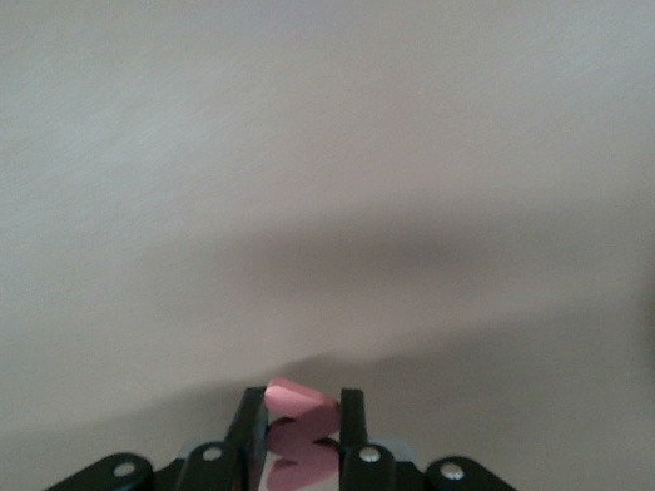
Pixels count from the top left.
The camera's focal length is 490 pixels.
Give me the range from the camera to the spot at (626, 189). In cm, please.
19.9
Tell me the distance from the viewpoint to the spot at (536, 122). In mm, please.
193
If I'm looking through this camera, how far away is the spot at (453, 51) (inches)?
7.4
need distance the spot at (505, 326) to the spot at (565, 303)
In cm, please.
2.8
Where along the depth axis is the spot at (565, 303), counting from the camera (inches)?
8.0
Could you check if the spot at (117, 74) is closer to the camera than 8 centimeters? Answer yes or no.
No
